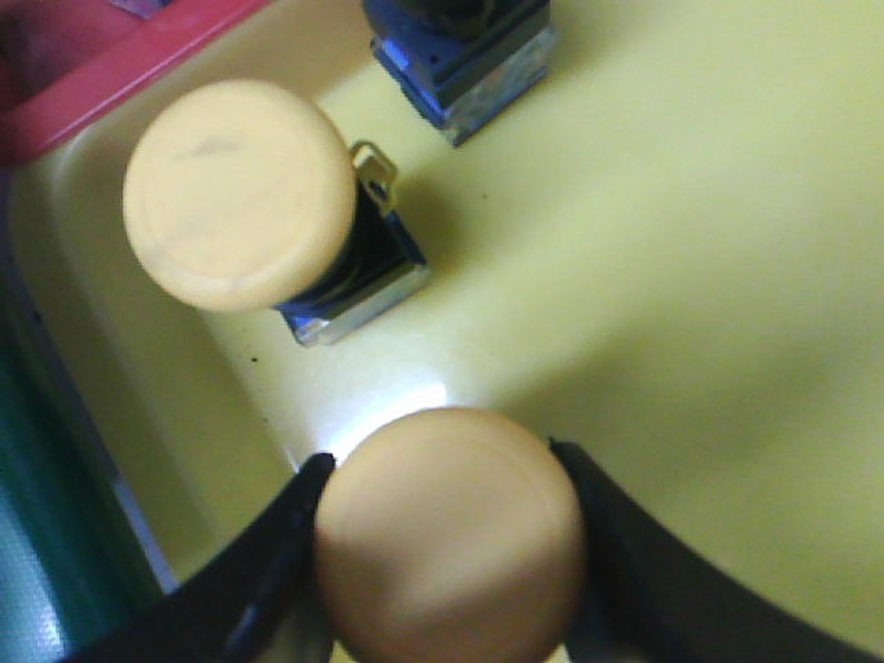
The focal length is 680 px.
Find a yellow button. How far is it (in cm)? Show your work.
Location: (241, 187)
Edges: (125, 195), (354, 195)
Size in pixels = 354 - 125 = 229 px
True size ≈ 3.8 cm
Depth = focal length * true size / size in pixels = 680 * 3.8 / 229 = 11.3 cm
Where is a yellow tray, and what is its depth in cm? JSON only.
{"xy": [652, 245], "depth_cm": 17.3}
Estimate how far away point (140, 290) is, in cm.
17.1
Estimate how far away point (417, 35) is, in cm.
14.6
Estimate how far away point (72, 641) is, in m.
0.109
